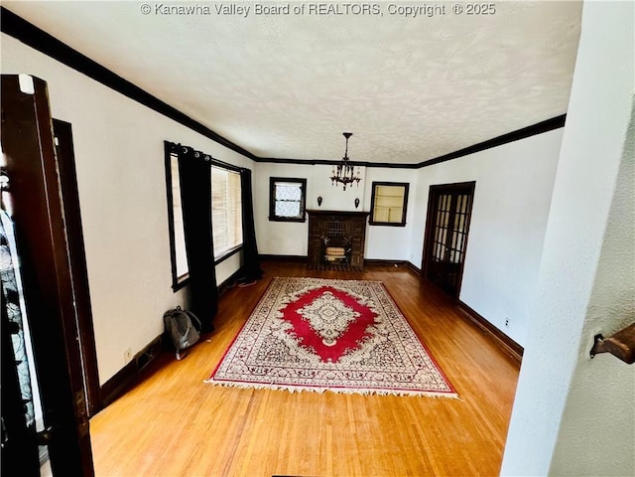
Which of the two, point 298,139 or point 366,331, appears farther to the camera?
point 298,139

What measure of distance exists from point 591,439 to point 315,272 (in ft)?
16.3

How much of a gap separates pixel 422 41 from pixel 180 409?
280 cm

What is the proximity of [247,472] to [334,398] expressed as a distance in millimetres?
813

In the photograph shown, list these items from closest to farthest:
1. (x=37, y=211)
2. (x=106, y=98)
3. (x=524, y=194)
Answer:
1. (x=37, y=211)
2. (x=106, y=98)
3. (x=524, y=194)

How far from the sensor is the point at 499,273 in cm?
323

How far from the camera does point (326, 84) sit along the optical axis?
1.93m

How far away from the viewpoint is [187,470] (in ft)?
5.18

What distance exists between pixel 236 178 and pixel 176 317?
9.26ft

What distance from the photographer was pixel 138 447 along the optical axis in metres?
1.70

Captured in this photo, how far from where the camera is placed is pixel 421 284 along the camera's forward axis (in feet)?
16.8

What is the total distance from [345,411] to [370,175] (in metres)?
4.96

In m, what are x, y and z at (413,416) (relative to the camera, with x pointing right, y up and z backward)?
(0.72, -1.34, -2.03)

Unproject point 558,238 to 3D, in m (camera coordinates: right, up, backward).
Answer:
(0.63, 0.00, -0.71)

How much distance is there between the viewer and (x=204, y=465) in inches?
63.5

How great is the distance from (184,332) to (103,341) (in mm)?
805

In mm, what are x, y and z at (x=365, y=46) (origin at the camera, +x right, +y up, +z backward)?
(252, 1005, -1419)

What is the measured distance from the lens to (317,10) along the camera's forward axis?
3.84 feet

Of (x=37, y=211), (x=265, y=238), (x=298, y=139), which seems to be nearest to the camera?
(x=37, y=211)

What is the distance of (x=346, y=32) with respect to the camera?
1311mm

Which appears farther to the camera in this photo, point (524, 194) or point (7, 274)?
point (524, 194)

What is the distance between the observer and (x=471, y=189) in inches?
153

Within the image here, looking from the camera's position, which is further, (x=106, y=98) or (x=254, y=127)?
(x=254, y=127)
